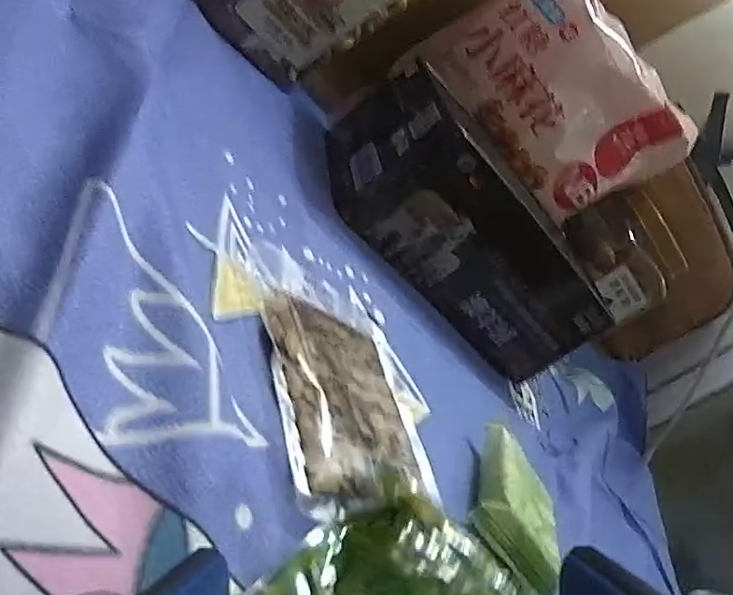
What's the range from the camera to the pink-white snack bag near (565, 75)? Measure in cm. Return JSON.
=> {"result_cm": 50}
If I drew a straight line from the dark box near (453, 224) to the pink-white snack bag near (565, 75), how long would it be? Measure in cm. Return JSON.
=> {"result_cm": 19}
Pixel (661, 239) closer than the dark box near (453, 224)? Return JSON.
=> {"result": false}
